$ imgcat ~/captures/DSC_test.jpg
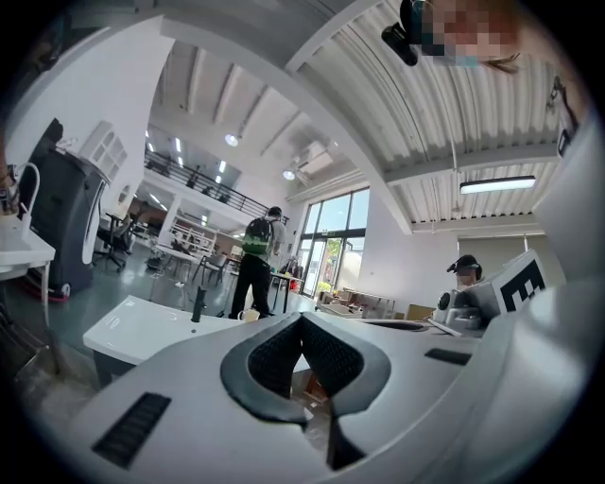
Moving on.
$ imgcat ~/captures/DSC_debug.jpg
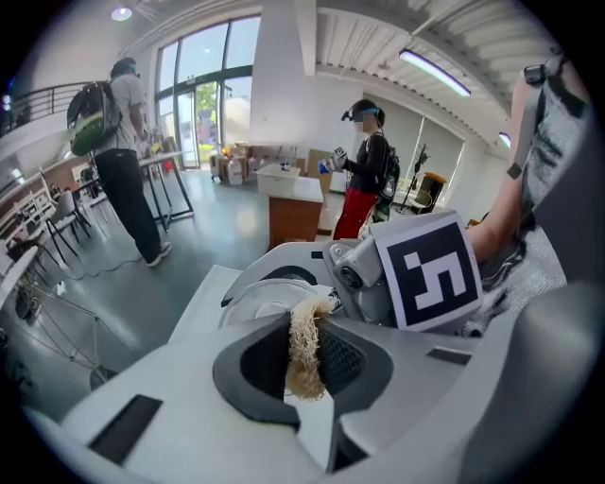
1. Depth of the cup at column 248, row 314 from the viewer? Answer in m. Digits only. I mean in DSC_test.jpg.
0.70
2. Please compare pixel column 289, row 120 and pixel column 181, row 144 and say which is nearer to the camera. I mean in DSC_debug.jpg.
pixel column 289, row 120
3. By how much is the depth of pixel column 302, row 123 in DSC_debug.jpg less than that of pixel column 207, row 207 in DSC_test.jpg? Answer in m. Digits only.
2.67
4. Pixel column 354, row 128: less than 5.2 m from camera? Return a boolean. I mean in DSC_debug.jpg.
True
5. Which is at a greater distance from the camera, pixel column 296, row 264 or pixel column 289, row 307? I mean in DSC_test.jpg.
pixel column 296, row 264
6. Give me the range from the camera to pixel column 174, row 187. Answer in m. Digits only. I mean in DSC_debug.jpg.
2.24
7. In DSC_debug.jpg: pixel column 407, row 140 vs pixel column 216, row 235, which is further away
pixel column 407, row 140
